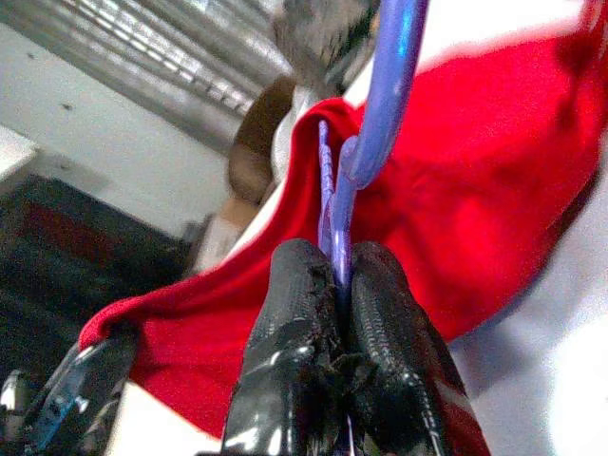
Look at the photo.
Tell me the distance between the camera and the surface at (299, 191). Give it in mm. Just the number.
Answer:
211
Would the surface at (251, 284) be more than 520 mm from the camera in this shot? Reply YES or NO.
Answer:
NO
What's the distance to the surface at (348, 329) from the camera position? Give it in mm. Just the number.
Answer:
71
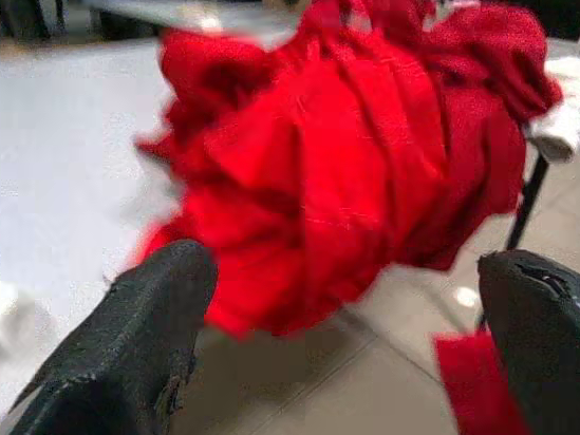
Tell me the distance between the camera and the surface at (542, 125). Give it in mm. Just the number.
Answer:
454
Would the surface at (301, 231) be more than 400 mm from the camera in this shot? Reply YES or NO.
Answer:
NO
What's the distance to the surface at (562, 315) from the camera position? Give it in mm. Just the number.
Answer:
68
